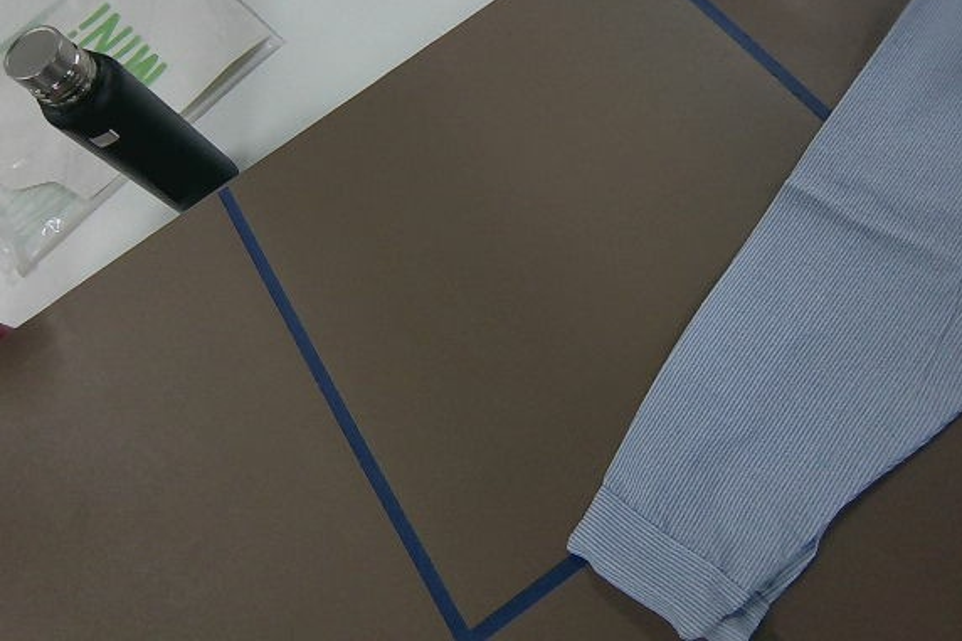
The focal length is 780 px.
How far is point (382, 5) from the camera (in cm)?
82.5
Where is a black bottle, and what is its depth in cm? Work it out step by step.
Pixel: (91, 98)
Opposite edges: (93, 152), (141, 85)
Size in pixels = √((141 - 93)² + (152 - 85)²) = 82 px
Actual size ≈ 6.5 cm
Distance = focal length × actual size / size in pixels = 780 × 6.5 / 82 = 61.8 cm
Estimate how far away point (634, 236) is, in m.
0.554
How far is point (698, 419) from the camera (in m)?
0.494
